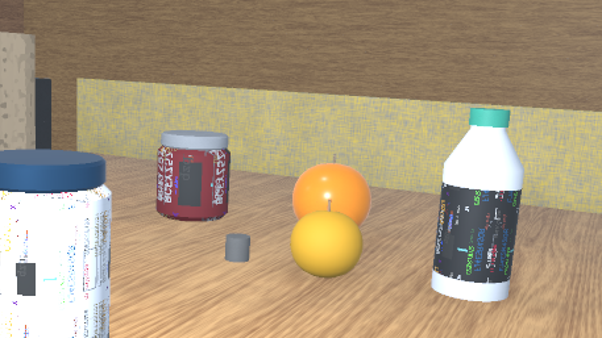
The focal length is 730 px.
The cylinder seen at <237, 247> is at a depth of 65 centimetres.
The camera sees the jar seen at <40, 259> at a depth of 37 centimetres.
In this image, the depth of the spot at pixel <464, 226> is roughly 58 centimetres.
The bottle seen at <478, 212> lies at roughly 58 centimetres from the camera.
